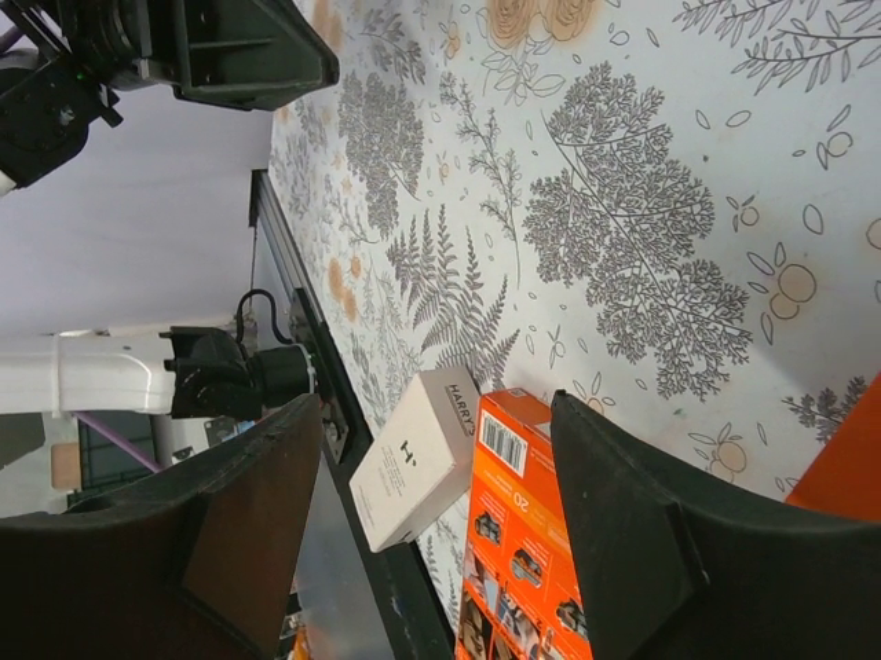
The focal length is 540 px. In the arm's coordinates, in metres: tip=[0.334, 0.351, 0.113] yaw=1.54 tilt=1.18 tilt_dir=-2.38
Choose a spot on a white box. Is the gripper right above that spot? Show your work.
White box: pixel (410, 475)
Spot straight below the gripper: (665, 368)
Offset right in the image: about -0.141 m
Offset up in the image: about -0.088 m
Image right, in the arm's axes = (cos(yaw), sin(yaw)) = (cos(1.54), sin(1.54)) = (0.031, 1.000)
Image up, in the arm's axes = (-sin(yaw), cos(yaw)) = (-1.000, 0.031)
Move = offset right * image right + offset up * image up = -0.141 * (0.031, 1.000) + (-0.088) * (-1.000, 0.031) = (0.084, -0.144) m
Goal = tip + move = (0.334, 0.351) + (0.084, -0.144) = (0.418, 0.207) m
Distance to move = sqrt(0.084^2 + (-0.144)^2) = 0.167 m
Lined up (within 0.02 m)? 0.167 >= 0.02, so no
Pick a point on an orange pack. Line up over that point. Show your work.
Orange pack: pixel (521, 601)
Spot straight below the gripper: (665, 368)
Offset right in the image: about -0.052 m
Offset up in the image: about -0.120 m
Image right, in the arm's axes = (cos(yaw), sin(yaw)) = (cos(1.54), sin(1.54)) = (0.031, 1.000)
Image up, in the arm's axes = (-sin(yaw), cos(yaw)) = (-1.000, 0.031)
Move = offset right * image right + offset up * image up = -0.052 * (0.031, 1.000) + (-0.120) * (-1.000, 0.031) = (0.118, -0.056) m
Goal = tip + move = (0.334, 0.351) + (0.118, -0.056) = (0.452, 0.295) m
Distance to move = sqrt(0.118^2 + (-0.056)^2) = 0.131 m
Already lined up (within 0.02 m)? 0.131 >= 0.02, so no
